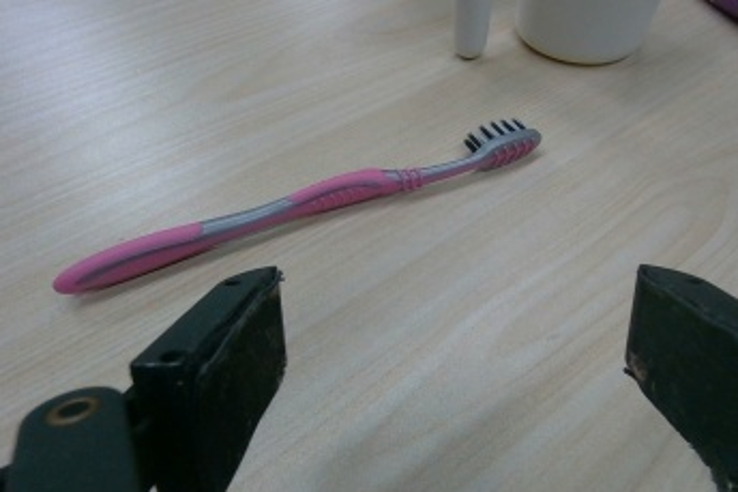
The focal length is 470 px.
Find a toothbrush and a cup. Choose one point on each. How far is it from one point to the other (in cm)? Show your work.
Toothbrush: pixel (505, 142), depth ≈ 19.1 cm
Cup: pixel (580, 31), depth ≈ 23.0 cm
Offset in the image plane ≈ 7.9 cm
Depth offset = 23.0 - 19.1 = 3.9 cm
Distance = √(offset in the image plane² + depth offset²) = √(7.9² + 3.9²) = 8.8 cm
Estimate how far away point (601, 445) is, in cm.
12.8
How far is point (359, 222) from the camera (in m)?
0.18
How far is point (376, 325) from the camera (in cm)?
15.0
